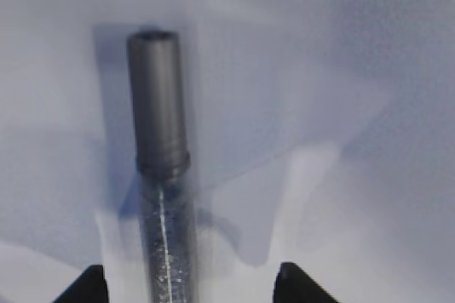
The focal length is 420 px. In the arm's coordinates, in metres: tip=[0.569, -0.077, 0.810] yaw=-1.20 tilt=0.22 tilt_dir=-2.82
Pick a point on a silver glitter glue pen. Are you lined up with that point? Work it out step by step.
Silver glitter glue pen: at (153, 50)
Where the gripper would land: (188, 261)
Offset right in the picture ≈ -0.008 m
Offset up in the picture ≈ 0.062 m
Picture right, in the arm's axes = (cos(yaw), sin(yaw)) = (cos(-1.20), sin(-1.20)) = (0.362, -0.932)
Picture up, in the arm's axes = (-sin(yaw), cos(yaw)) = (0.932, 0.362)
Move = offset right * picture right + offset up * picture up = -0.008 * (0.362, -0.932) + 0.062 * (0.932, 0.362) = (0.055, 0.030) m
Target = tip + move = (0.569, -0.077) + (0.055, 0.030) = (0.624, -0.047) m
Distance to move = sqrt(0.055^2 + 0.030^2) = 0.063 m
Lined up (within 0.02 m)? 0.063 >= 0.02, so no
